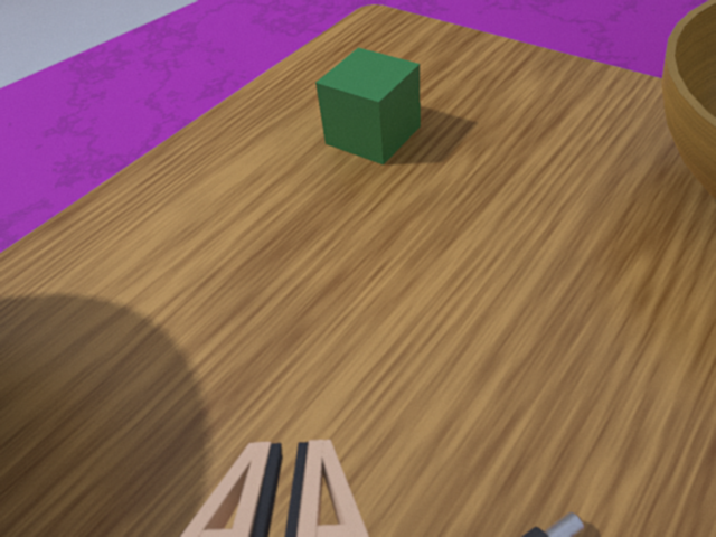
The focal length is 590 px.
### Lateral shift needed to align the end effector with the block (cm)? Tell me briefly.
2.2 cm to the right, approximately.

### Tell me the sideways distance I'd have to cover to line up with the spot at pixel x=27, y=398. In cm, please. Tell me briefly.
9.7 cm to the left, approximately.

### L/R offset to the spot at pixel x=6, y=153 from the tips (cm)? Tell me briefly.
Just about 16.1 cm to the left.

### Lateral offset, tool tip to the spot at pixel x=141, y=130 (cm)? Tell me briefly.
Best guess: 9.3 cm to the left.

### Looking at the wrist camera feed, what's the up/down separation between the block and the gripper's pointing line (cm)? Tell me briefly.
6.8 cm up in the tool frame.

### How much does the wrist need to advance for the fingertips to be even with the spot at pixel x=27, y=398 (cm)? Tell me briefly.
7.1 cm or so.

